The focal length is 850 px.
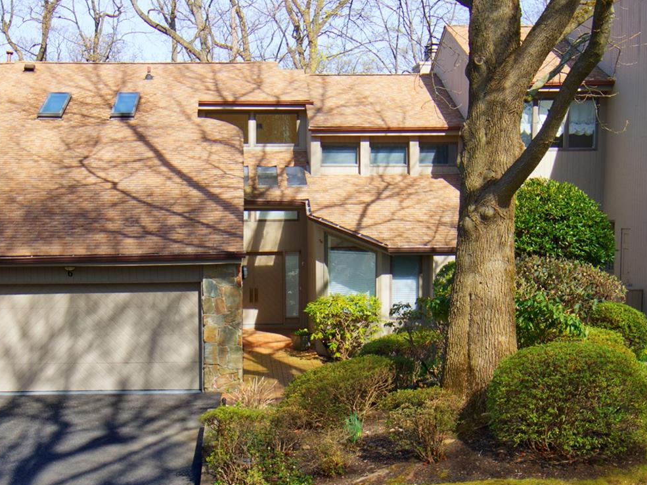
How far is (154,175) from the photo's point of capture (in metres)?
15.4

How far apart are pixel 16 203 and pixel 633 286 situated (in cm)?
1337

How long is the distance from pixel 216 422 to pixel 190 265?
3.78 metres

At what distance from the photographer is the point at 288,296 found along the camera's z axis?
821 inches

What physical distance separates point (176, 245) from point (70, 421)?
3.19m

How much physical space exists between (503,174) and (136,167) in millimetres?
8202

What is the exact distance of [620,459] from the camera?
8.71 m

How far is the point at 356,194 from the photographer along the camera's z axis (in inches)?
769

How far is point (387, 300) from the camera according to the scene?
1744cm

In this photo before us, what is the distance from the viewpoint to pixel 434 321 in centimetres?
1359

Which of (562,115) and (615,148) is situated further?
(615,148)

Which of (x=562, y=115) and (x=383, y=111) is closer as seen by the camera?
(x=562, y=115)

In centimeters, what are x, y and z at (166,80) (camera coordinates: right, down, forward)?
(-390, -402, 2077)

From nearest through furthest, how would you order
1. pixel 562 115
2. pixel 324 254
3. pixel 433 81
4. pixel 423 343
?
pixel 562 115 < pixel 423 343 < pixel 324 254 < pixel 433 81

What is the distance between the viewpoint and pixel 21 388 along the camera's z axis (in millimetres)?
12971

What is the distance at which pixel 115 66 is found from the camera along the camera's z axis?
69.0ft

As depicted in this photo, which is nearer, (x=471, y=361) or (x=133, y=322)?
(x=471, y=361)

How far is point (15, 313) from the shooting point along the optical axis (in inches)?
513

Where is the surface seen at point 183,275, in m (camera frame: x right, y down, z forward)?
(-2.24, 0.53, 13.33)

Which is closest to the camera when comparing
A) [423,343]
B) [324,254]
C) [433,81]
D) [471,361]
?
[471,361]

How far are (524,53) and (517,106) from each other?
59 cm

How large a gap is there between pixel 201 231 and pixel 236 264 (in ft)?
2.87

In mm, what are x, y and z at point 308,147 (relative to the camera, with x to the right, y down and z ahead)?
(-398, -2307, 20734)
